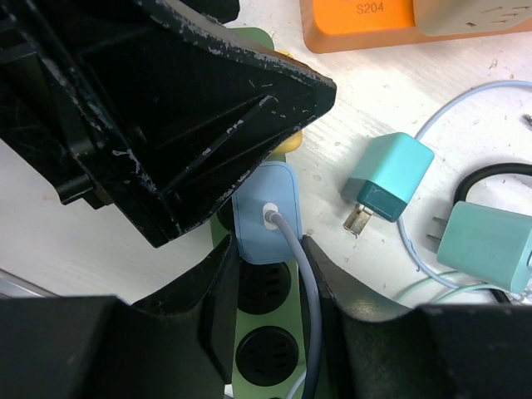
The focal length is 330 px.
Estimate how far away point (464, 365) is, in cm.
3.0
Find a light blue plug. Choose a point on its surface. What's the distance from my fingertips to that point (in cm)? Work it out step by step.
Where the fingertips would meet: pixel (269, 244), depth ~ 14.9 cm
Light blue plug: pixel (486, 241), depth ~ 18.1 cm
Forward = object depth - fingertip depth = 18.1 - 14.9 = 3.2 cm
Right of the fingertips ~ 12.1 cm
Down from the fingertips ~ 0.3 cm
Straight-line distance = sqrt(forward**2 + right**2 + down**2) = sqrt(3.2**2 + 12.1**2 + 0.3**2) = 12.5 cm
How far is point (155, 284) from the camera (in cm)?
21.5
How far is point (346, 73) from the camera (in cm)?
20.4
